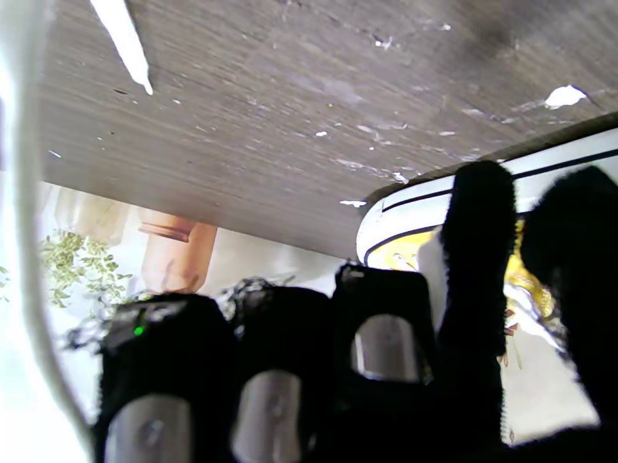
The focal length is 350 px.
The 3D distance between the surface at [119, 445] and the surface at [131, 291] comes to 426 millimeters.
The actual distance between the surface at [9, 244] and the surface at [3, 408] is close to 177 millimeters.
Measured from the camera, the farther of the surface at [308, 442] and the surface at [131, 291] is the surface at [131, 291].
From the look of it, the surface at [119, 445] is 60 millimeters from the camera.
Taking depth into account, the surface at [399, 351] and the surface at [308, 442] are 23 millimeters apart.
